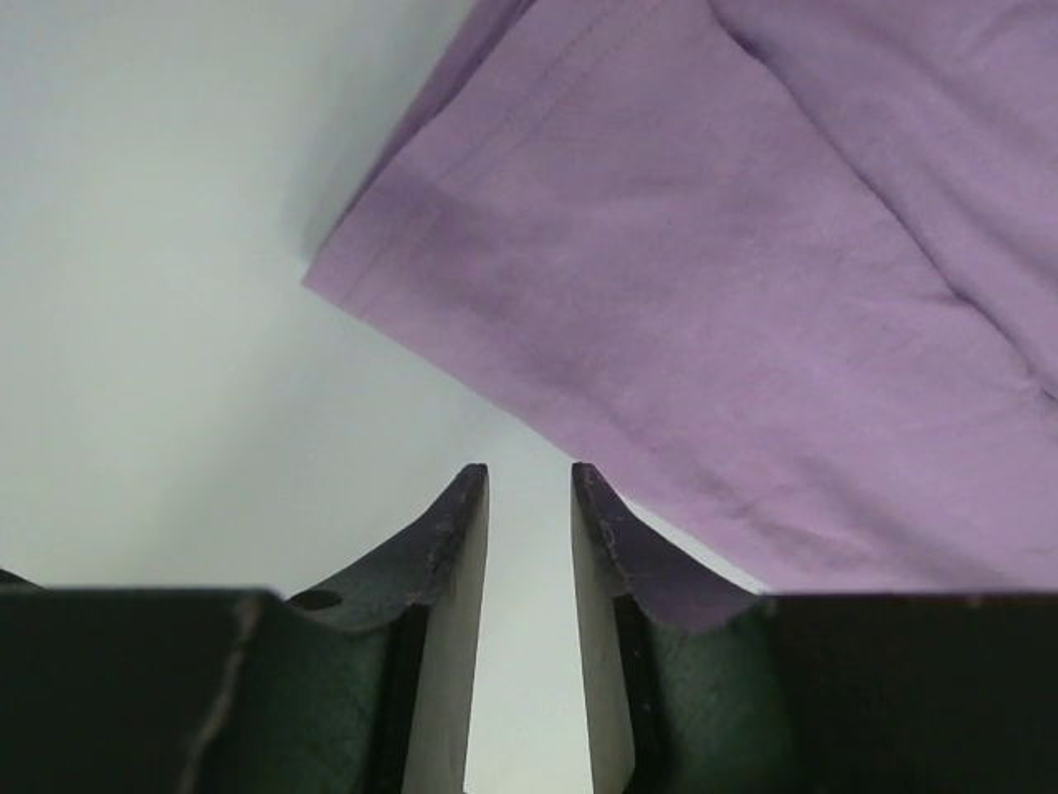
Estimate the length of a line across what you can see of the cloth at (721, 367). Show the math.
Actual size ~ 12.8 cm
Edge pixels: (636, 498), (851, 169)
Apparent size = sqrt((851 - 636)**2 + (498 - 169)**2) = 393 px
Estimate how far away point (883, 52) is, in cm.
16.3
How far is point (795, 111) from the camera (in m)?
0.165
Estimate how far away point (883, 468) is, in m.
0.228
